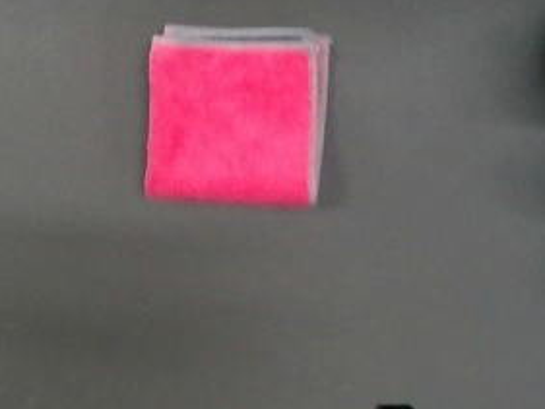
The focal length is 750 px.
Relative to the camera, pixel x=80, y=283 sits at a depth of 561 mm.
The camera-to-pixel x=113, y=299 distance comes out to 561 mm.
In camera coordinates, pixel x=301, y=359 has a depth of 558 mm.
